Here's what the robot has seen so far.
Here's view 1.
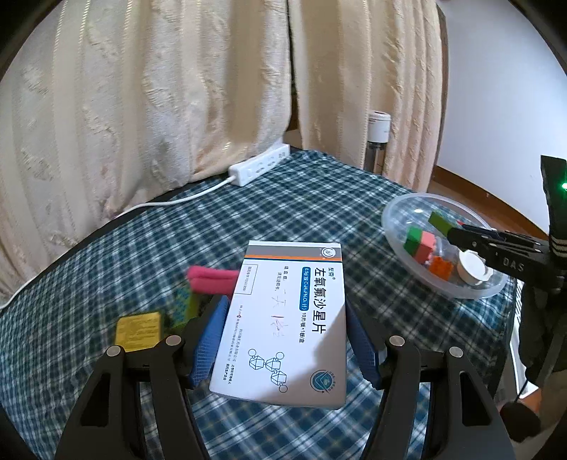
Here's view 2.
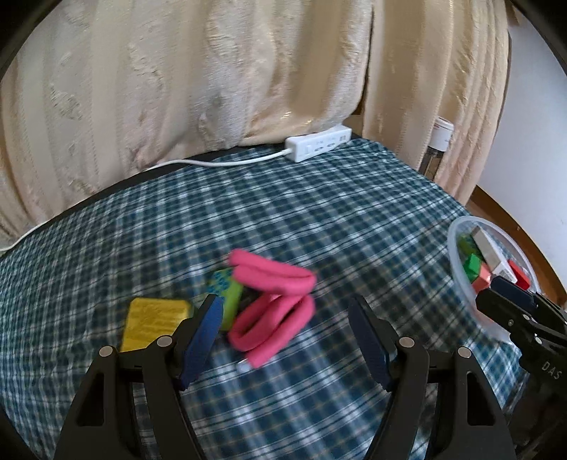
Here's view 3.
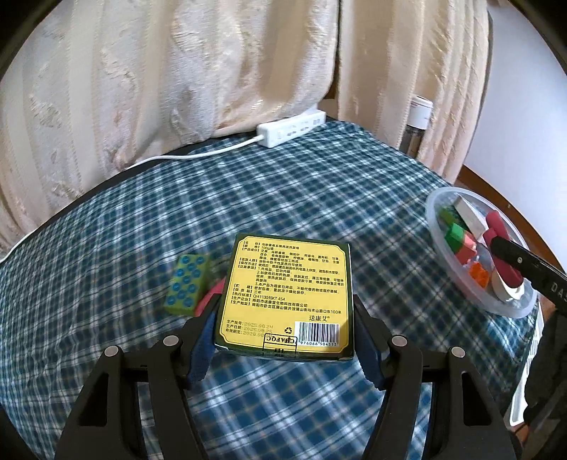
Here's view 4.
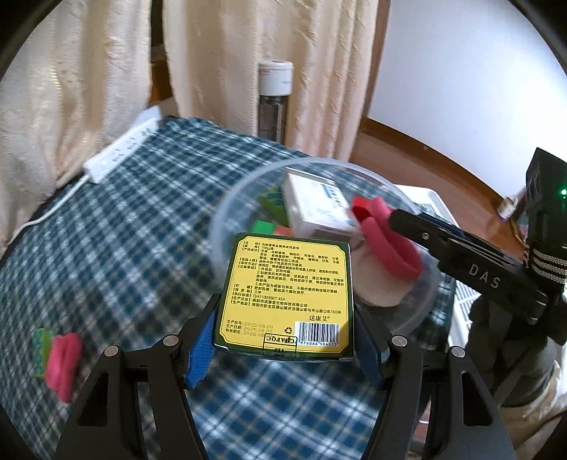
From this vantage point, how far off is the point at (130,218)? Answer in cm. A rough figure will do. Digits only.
23
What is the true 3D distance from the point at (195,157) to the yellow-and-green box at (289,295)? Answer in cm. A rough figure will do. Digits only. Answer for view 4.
30
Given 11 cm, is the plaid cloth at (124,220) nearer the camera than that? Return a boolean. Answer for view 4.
False
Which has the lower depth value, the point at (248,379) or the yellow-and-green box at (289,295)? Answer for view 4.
yellow-and-green box at (289,295)
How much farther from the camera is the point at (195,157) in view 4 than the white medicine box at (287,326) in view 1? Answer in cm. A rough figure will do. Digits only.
21
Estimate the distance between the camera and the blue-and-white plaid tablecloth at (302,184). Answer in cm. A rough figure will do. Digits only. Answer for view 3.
31
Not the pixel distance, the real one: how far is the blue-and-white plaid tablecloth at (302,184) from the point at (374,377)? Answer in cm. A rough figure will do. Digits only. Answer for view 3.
27
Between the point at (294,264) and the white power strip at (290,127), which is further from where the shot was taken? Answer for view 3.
white power strip at (290,127)
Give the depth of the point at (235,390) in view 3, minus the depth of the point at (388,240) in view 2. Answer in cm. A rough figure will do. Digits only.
-13
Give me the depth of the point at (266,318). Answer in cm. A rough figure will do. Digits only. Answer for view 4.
9
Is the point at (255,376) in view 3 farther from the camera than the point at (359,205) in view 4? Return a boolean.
False
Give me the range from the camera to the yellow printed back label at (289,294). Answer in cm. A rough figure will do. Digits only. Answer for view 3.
10
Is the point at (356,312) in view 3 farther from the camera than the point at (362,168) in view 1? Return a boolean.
False
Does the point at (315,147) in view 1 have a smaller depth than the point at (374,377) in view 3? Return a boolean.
False
